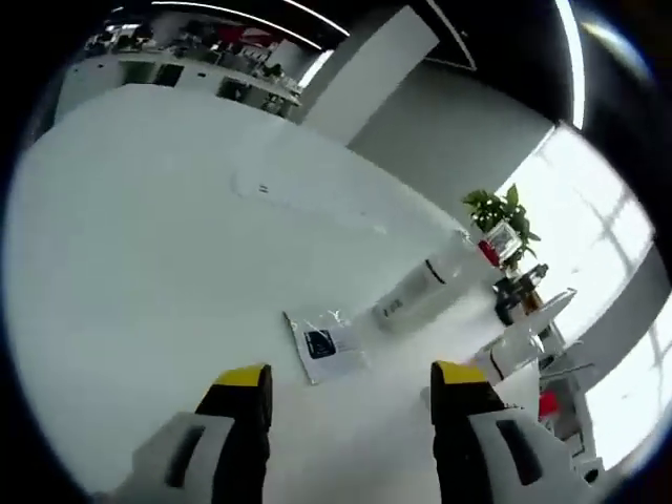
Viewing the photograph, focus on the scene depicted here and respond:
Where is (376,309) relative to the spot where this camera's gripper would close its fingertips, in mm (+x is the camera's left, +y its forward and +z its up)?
(-27, 58, 13)

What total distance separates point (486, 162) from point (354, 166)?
7.531ft

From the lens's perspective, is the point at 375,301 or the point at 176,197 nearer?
the point at 176,197

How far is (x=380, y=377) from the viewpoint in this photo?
0.439 ft

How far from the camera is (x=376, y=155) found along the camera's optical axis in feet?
10.528

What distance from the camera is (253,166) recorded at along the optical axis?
224 mm

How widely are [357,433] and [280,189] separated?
0.228 metres

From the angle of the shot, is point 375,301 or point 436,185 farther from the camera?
point 436,185

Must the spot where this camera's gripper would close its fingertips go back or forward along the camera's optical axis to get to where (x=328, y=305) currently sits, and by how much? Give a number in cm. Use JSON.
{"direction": "forward", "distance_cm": 2.9}

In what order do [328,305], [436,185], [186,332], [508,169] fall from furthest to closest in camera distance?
[436,185]
[508,169]
[328,305]
[186,332]

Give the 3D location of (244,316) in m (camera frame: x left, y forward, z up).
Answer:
(0.055, 0.109, -0.028)

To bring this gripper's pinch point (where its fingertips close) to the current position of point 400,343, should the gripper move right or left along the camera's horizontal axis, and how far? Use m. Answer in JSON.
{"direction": "right", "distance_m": 0.046}

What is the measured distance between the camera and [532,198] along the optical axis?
5.140ft

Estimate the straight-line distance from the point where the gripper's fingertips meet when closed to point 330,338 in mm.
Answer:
13

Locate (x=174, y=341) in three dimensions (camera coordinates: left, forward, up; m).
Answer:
(0.079, 0.074, -0.035)

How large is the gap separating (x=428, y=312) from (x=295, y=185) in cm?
21.5

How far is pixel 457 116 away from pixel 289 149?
300.9 centimetres

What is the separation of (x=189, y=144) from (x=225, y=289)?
0.195 metres

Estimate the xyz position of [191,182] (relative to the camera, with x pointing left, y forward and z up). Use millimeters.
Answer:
(132, 146, 70)

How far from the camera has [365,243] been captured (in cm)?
25.4

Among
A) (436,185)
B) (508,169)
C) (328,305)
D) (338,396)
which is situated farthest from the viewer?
(436,185)

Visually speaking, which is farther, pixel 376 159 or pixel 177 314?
pixel 376 159

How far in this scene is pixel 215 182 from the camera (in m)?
0.165

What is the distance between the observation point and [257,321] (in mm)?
112

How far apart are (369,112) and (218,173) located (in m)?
2.772

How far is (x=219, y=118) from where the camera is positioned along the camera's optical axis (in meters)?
0.274

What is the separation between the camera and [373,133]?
3310mm
